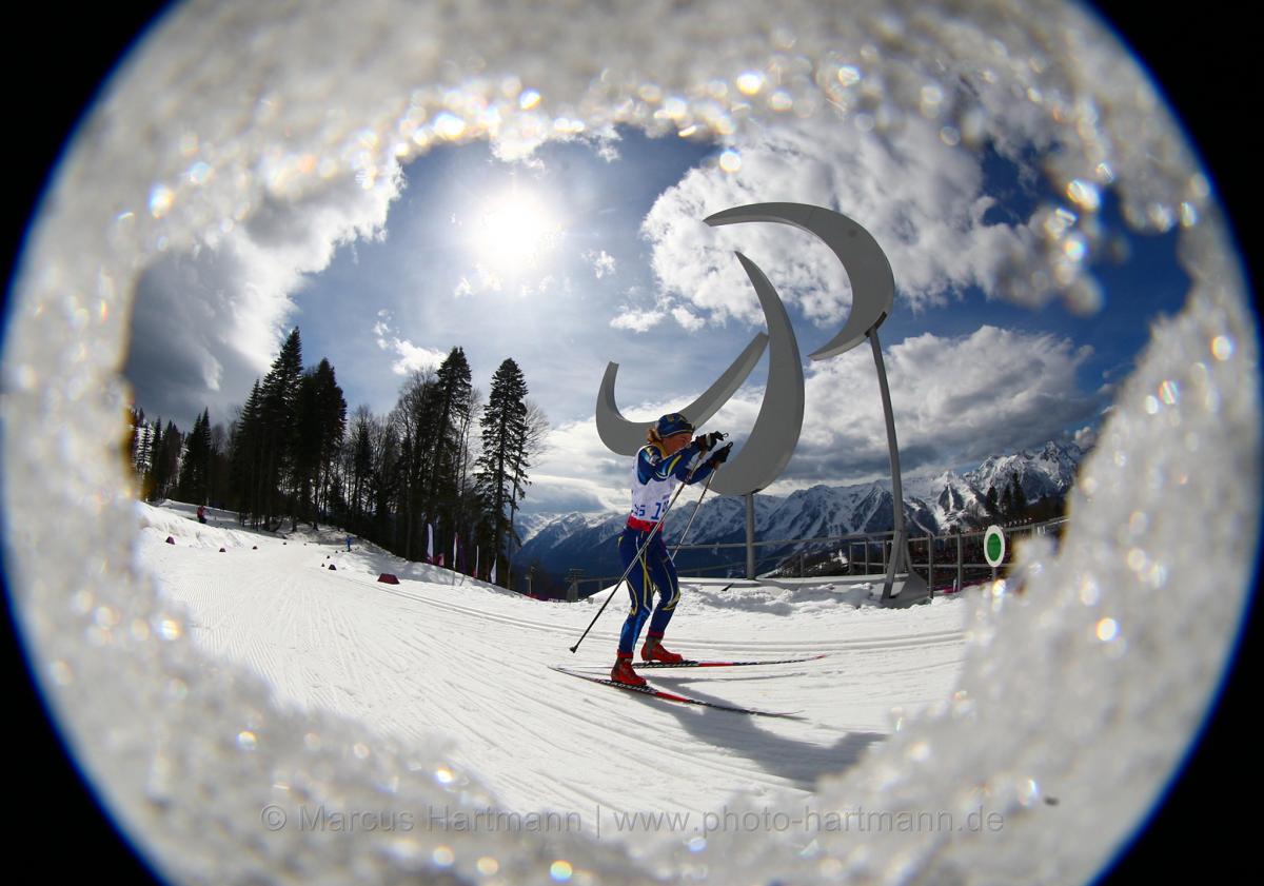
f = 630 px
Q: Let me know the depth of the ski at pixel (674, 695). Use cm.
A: 431.5
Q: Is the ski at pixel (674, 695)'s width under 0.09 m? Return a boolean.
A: True
